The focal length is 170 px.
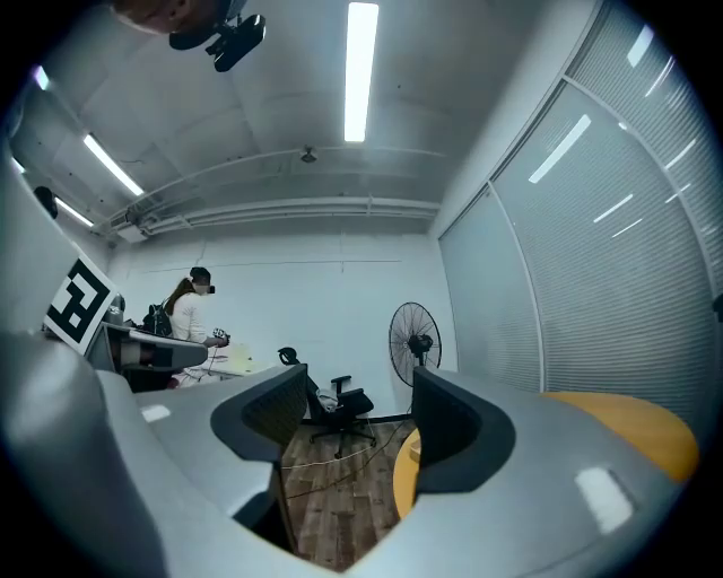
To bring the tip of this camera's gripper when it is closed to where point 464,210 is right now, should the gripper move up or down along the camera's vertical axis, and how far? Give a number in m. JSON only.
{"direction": "up", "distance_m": 0.837}

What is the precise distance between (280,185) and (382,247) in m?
1.869

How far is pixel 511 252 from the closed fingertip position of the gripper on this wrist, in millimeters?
1509

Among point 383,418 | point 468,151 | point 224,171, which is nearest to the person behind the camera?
point 468,151

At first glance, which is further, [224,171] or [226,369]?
[224,171]

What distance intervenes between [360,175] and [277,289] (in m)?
2.040

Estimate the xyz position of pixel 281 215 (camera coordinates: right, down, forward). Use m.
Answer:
(-1.034, -0.936, 2.030)

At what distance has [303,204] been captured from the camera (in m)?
1.912

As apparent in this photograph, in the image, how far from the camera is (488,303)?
1.305 meters

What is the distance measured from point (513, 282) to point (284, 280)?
2.427m

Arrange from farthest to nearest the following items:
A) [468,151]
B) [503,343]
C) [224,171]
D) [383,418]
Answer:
[224,171]
[383,418]
[468,151]
[503,343]

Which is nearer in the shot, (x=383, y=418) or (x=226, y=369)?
(x=226, y=369)

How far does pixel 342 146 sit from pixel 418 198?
139.1 centimetres

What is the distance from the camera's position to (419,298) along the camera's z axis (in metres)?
2.140

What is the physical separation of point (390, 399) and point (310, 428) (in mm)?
987

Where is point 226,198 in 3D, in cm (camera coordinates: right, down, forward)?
(-226.7, -149.3, 225.9)

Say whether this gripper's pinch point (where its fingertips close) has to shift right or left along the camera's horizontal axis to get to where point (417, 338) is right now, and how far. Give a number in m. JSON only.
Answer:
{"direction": "right", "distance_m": 0.507}

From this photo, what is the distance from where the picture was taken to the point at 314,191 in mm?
2298

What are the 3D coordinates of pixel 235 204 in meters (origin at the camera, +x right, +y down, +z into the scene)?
(-1.638, -1.068, 1.820)

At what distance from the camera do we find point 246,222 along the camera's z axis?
7.776 feet

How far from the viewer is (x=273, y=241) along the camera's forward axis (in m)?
2.304

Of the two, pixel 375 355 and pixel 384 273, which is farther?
pixel 384 273

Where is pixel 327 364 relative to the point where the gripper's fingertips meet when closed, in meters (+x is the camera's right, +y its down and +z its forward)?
(-0.391, 0.857, 1.781)

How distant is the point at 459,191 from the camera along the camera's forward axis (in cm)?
156.2

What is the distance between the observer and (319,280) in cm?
217.2

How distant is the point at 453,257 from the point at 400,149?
1321mm

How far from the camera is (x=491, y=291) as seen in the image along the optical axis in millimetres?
1268
